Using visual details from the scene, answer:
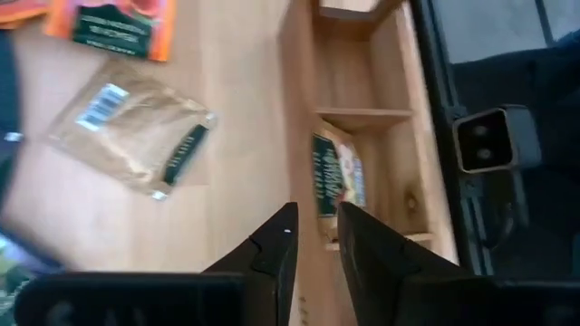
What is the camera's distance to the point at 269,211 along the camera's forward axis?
0.651ft

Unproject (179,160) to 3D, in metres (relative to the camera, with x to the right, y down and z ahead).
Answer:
(-0.072, -0.003, 0.187)

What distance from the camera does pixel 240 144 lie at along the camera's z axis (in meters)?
0.202

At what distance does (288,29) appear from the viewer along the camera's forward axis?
7.74 inches

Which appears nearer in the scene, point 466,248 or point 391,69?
point 391,69

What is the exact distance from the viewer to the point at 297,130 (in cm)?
18.2

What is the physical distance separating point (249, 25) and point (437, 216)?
0.614 feet

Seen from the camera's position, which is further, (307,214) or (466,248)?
(466,248)

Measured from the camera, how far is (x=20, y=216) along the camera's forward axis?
6.28 inches

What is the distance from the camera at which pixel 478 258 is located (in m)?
0.235

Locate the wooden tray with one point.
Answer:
(363, 136)

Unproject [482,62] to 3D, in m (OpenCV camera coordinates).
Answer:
(0.184, -0.101, 0.281)

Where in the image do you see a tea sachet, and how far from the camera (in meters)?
(334, 177), 0.160 meters

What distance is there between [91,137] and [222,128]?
7.8 cm

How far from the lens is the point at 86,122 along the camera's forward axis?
17.5 cm

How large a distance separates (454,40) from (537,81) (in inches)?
4.33

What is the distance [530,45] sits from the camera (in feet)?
1.012

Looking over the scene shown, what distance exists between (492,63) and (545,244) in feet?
0.576

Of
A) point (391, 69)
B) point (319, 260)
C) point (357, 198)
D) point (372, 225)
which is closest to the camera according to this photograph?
point (372, 225)
